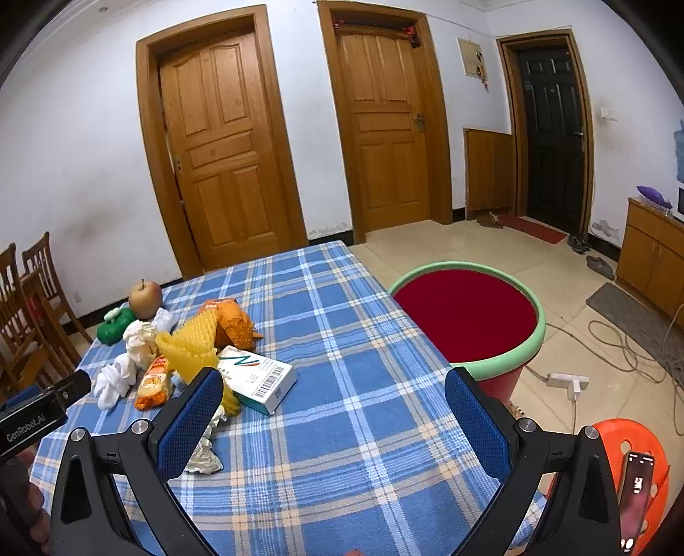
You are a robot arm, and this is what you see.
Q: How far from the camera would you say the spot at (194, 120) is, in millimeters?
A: 1465
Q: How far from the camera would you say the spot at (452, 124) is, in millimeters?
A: 1782
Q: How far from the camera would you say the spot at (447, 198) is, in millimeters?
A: 2104
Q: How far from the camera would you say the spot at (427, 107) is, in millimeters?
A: 1778
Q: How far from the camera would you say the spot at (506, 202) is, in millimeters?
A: 2266
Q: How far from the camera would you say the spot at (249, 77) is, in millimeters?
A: 1385
